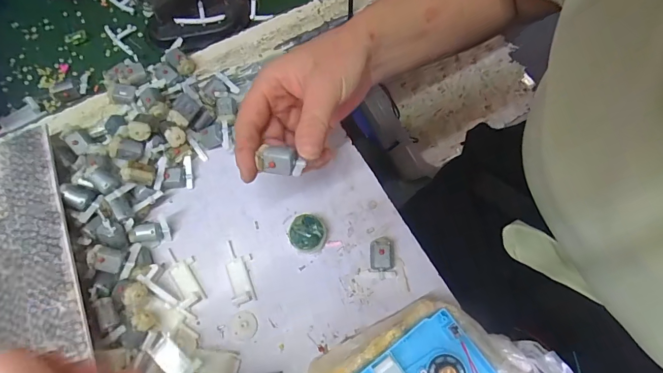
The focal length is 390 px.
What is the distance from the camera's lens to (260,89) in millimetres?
280

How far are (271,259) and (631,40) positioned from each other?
0.302 m

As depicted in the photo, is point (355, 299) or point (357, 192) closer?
point (355, 299)

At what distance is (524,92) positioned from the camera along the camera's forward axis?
3.353ft

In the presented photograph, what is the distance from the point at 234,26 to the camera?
17.02 inches

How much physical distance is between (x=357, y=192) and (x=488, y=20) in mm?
217

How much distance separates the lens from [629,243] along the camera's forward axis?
0.226 m

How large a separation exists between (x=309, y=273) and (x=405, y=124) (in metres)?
0.697

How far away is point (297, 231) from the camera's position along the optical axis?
0.348 metres

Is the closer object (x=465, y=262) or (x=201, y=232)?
(x=201, y=232)

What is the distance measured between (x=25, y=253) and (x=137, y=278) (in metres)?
0.083

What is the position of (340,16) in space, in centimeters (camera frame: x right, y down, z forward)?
(1.0, -19.2, 44.0)

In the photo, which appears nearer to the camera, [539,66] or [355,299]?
[355,299]

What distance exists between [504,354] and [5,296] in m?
0.379

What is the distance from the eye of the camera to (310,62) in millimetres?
286

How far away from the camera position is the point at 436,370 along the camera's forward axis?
28.9 centimetres

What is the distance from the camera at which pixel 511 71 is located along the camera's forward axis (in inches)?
40.28

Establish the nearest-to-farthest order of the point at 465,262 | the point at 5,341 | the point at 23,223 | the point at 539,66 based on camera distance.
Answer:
1. the point at 5,341
2. the point at 23,223
3. the point at 465,262
4. the point at 539,66

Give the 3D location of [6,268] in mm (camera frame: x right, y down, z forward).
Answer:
(-250, 63, 298)

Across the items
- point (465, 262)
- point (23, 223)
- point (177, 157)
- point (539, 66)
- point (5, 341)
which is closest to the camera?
point (5, 341)

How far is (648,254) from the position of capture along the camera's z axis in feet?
0.726

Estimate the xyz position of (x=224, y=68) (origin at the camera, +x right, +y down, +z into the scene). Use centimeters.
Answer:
(-11.4, -12.5, 41.2)

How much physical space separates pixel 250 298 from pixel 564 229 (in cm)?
25.7
